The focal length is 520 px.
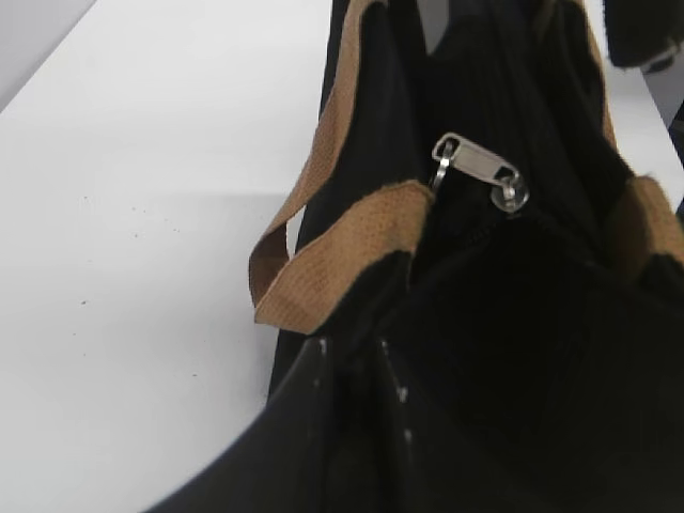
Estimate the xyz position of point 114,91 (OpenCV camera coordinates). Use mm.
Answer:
(-225, -147, 526)

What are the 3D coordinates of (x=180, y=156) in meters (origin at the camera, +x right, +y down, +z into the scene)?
(-0.138, -0.070, 0.449)

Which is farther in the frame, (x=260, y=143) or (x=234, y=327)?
(x=260, y=143)

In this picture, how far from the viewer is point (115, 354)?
1.062 ft

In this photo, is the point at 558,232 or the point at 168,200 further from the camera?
the point at 168,200

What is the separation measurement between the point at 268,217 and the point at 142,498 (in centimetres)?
19.7

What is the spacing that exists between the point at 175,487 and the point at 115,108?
1.214 feet

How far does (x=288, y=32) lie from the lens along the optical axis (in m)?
0.567

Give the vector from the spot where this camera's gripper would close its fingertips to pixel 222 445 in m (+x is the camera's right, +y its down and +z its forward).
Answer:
(-0.067, 0.075, 0.163)

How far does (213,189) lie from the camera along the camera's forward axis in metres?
0.417

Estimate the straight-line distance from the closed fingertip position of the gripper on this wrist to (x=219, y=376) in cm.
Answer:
20.8

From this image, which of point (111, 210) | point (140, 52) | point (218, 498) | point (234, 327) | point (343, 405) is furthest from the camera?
point (140, 52)

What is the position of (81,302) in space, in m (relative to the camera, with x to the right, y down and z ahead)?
(-0.174, 0.043, 0.353)

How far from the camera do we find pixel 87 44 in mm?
593

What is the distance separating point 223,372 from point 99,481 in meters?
0.081

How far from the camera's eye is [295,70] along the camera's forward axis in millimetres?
518

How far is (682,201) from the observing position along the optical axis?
362mm

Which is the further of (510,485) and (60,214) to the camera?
(60,214)

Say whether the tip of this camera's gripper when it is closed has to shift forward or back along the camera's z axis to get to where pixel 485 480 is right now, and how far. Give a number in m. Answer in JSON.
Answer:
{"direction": "back", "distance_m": 0.053}

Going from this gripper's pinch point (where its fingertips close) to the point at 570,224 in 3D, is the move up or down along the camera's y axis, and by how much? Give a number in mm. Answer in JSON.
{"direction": "up", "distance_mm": 39}

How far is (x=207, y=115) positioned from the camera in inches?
19.01

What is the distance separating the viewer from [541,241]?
0.129 m

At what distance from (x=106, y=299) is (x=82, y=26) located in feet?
1.384

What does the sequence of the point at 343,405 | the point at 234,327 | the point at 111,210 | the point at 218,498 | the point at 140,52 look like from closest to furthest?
the point at 218,498
the point at 343,405
the point at 234,327
the point at 111,210
the point at 140,52

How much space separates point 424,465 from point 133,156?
0.440 metres

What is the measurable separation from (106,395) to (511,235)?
0.265 meters

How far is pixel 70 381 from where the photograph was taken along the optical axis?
314mm
